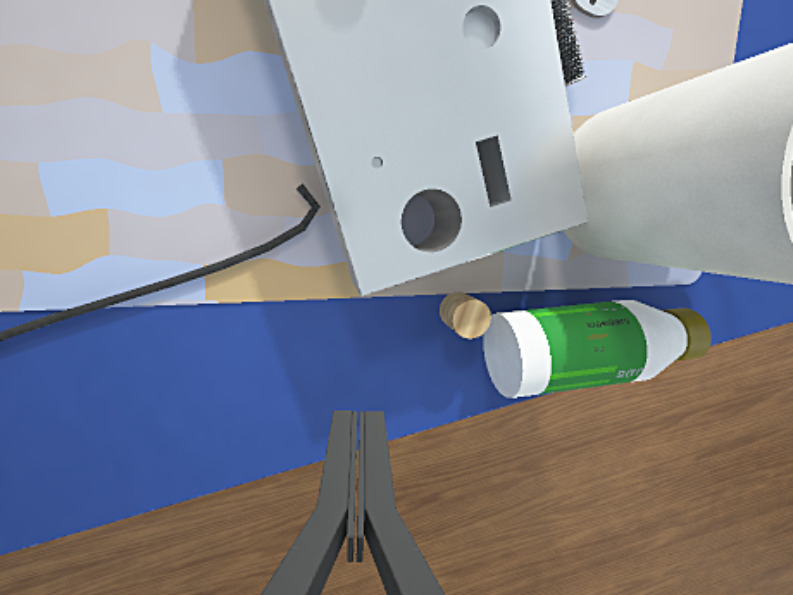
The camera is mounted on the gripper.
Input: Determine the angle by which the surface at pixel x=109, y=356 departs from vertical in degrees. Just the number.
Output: 90
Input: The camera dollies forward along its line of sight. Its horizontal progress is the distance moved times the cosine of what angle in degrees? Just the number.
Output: 73
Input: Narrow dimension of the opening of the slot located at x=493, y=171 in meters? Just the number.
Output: 0.01
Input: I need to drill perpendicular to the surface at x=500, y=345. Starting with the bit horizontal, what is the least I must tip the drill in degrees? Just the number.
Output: 0
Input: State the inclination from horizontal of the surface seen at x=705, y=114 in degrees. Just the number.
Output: 90
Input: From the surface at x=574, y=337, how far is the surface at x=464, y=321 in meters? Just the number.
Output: 0.05
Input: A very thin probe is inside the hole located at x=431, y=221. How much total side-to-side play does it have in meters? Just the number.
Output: 0.03
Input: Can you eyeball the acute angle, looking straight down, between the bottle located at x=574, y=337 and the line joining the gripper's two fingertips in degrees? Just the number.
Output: 5
